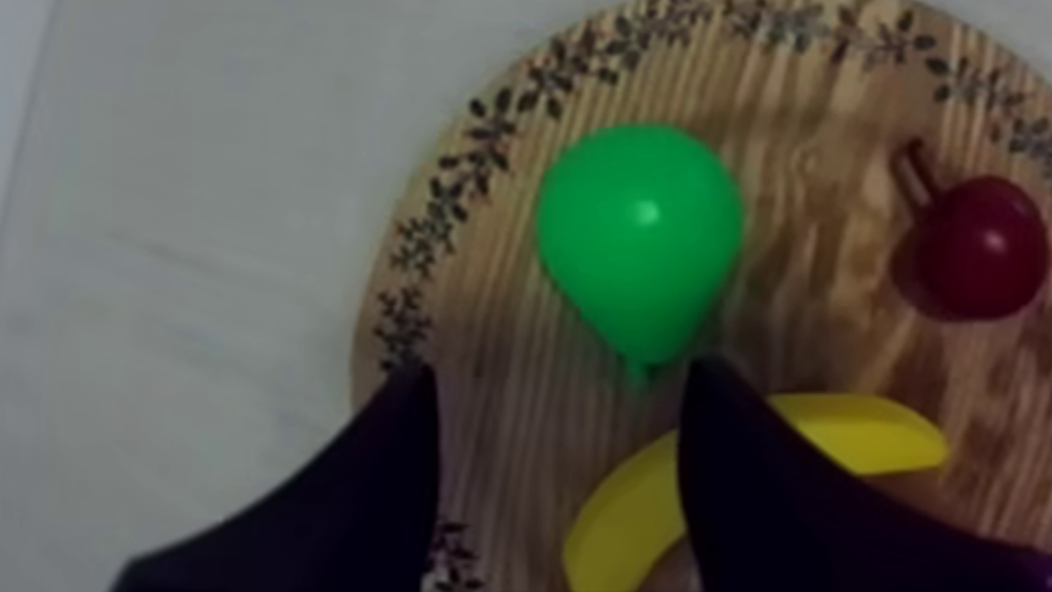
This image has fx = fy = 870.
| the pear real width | 0.068 m |
